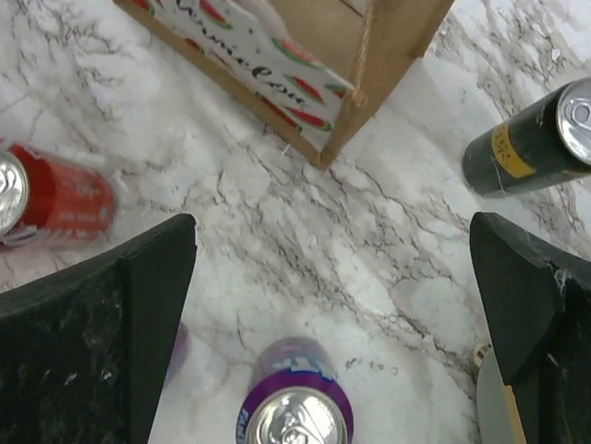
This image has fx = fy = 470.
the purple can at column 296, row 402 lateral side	left
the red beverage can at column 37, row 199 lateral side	left
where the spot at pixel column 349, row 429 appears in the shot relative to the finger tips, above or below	below
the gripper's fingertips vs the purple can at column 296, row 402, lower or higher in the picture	higher
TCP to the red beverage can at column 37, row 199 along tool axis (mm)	64
